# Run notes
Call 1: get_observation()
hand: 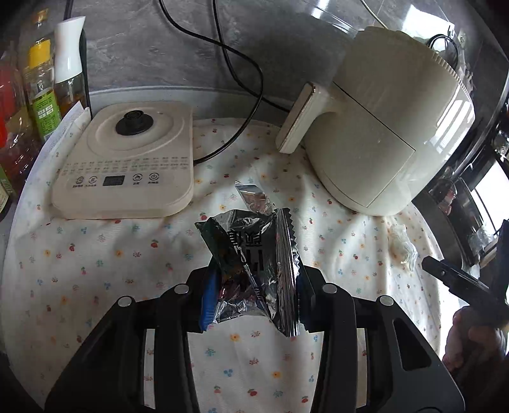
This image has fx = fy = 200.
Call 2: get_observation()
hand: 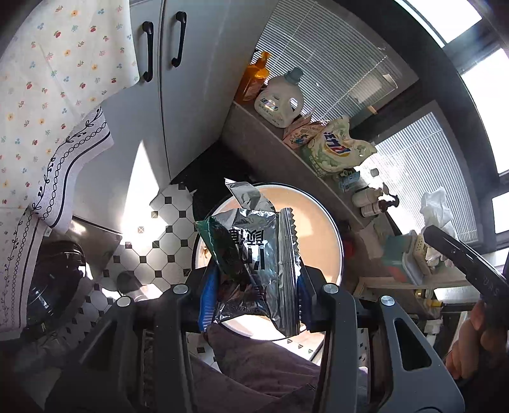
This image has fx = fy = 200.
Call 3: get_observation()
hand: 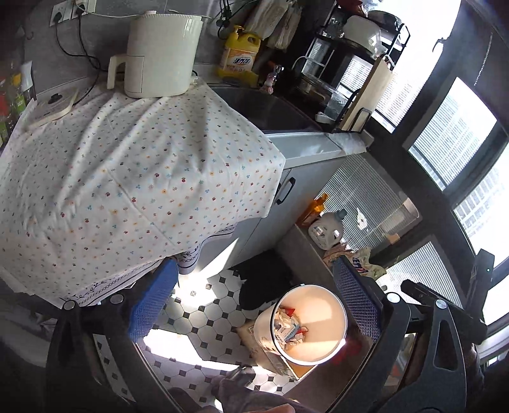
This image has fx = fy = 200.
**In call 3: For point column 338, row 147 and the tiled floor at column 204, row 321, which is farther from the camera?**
tiled floor at column 204, row 321

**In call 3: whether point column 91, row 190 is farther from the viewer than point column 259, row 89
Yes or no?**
No

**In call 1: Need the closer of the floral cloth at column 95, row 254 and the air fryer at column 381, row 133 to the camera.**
floral cloth

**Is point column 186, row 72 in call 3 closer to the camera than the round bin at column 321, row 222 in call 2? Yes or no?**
No

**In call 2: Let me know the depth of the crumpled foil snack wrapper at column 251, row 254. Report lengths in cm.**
9.5

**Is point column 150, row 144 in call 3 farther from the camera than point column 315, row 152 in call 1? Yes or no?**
Yes

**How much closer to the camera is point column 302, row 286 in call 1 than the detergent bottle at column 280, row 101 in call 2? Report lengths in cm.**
54.6

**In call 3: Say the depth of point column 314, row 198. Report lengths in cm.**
88.7

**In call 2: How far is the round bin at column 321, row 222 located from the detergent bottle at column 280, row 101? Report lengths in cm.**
49.8

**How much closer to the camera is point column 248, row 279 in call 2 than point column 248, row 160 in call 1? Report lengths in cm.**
17.3

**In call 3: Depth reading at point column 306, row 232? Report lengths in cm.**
104.9

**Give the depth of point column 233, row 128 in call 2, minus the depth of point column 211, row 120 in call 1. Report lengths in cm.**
54.0

